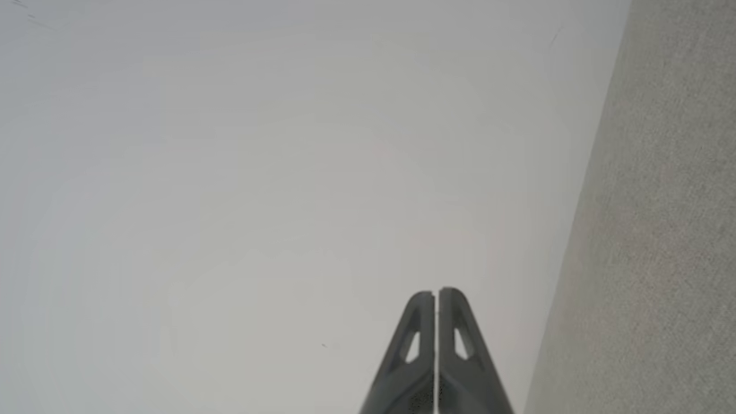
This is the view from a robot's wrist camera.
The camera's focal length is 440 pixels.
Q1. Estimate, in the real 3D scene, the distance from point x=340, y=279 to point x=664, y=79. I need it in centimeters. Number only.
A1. 43.5

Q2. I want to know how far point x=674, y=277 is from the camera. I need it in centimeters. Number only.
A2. 21.9

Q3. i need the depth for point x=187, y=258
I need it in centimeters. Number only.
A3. 58.3

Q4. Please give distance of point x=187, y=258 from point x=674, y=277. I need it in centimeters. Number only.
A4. 53.3

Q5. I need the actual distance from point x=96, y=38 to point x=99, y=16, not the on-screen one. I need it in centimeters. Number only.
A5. 2.2

